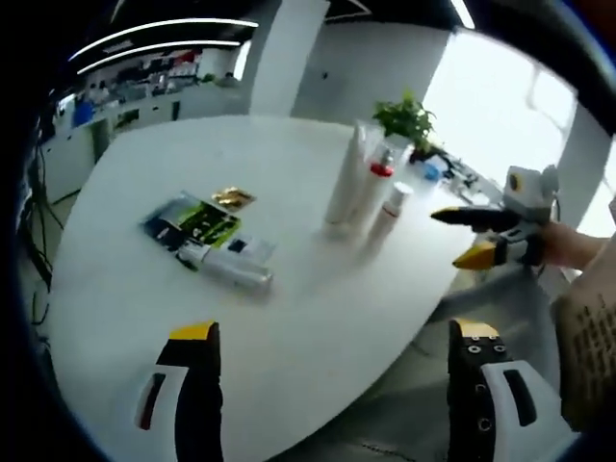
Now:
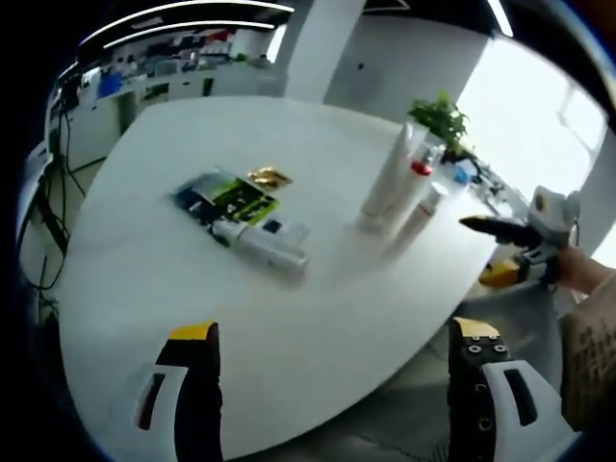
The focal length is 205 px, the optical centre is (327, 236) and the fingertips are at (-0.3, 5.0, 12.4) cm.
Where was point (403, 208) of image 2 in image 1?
[368, 212]
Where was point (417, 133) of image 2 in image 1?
[371, 133]
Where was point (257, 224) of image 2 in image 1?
[222, 245]
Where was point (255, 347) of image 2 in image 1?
[229, 368]
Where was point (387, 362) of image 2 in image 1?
[369, 370]
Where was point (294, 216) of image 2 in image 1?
[258, 233]
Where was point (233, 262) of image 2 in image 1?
[201, 285]
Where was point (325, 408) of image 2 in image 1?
[313, 419]
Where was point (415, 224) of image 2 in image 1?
[382, 227]
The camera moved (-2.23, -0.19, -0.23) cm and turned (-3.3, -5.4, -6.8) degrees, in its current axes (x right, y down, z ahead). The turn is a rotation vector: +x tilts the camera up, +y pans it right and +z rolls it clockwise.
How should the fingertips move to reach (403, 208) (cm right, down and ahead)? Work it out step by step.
Match in image 1: (368, 212)
Lens distortion: too large to triangulate
Depth by eye ≈ 32.3 cm
Right of the camera ≈ 12.8 cm
Down from the camera ≈ -4.7 cm
From the fingertips = (right, down, depth) - fingertips = (12.8, -4.7, 32.3) - (-0.3, 5.0, 12.4) = (13.1, -9.7, 19.9) cm
Would closing now pinch that exact spot? no
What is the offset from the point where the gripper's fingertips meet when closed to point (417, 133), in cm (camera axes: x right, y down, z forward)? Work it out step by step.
Match in image 1: (371, 133)
Lens distortion: too large to triangulate
Depth by eye ≈ 22.3 cm
Right of the camera ≈ 11.7 cm
Down from the camera ≈ -13.5 cm
From the fingertips = (right, down, depth) - fingertips = (11.7, -13.5, 22.3) - (-0.3, 5.0, 12.4) = (12.0, -18.5, 9.9) cm
Would closing now pinch that exact spot? no
